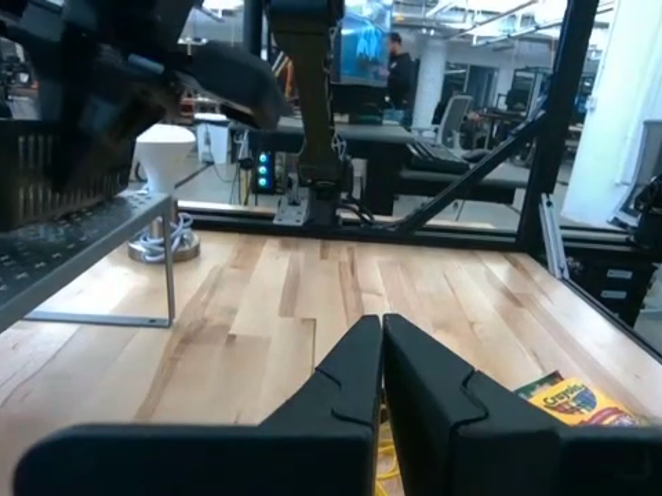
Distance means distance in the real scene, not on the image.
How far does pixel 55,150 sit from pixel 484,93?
around 410.3 centimetres
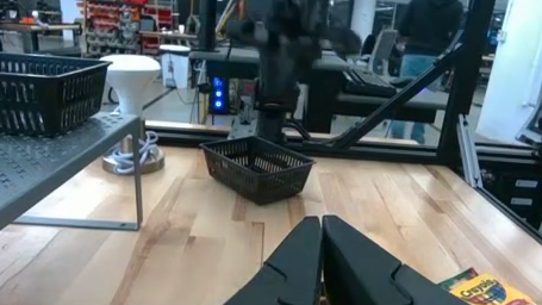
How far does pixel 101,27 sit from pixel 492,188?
around 443.0 centimetres
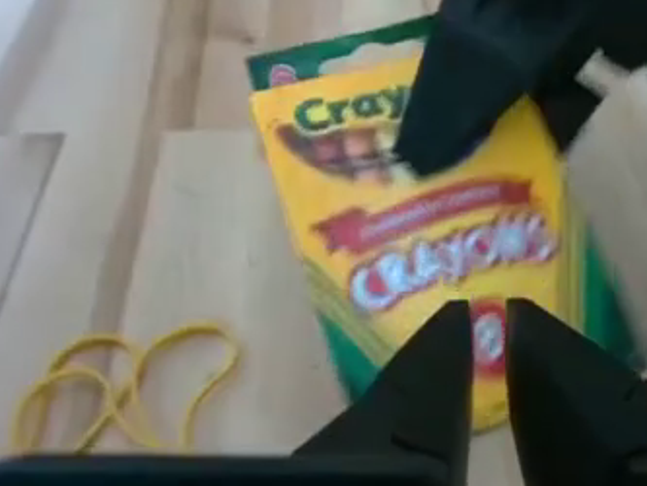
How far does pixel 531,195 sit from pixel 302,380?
around 10.9 centimetres
